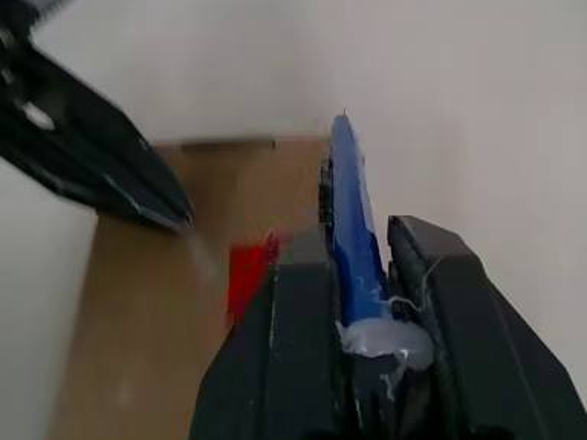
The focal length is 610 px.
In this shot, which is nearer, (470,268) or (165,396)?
(470,268)

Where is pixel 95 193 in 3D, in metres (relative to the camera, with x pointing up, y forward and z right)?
(0.009, 0.196, -0.063)

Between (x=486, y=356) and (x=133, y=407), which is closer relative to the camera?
(x=486, y=356)

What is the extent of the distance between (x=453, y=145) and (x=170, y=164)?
135mm

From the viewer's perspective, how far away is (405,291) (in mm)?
77

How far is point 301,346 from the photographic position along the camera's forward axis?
6.4cm

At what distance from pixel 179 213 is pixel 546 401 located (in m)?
0.16

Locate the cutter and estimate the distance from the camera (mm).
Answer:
(350, 214), 93 mm

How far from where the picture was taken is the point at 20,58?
187mm

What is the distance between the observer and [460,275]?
2.84 inches

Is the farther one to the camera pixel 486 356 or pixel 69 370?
pixel 69 370

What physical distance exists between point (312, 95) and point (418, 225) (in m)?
0.22

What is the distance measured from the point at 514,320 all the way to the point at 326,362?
22mm

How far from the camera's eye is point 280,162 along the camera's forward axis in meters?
0.22

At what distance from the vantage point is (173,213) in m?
0.20

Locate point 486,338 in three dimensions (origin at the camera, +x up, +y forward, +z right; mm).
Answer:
(-13, 64, 21)

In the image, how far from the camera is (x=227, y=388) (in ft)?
0.20

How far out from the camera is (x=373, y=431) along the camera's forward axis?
62 millimetres
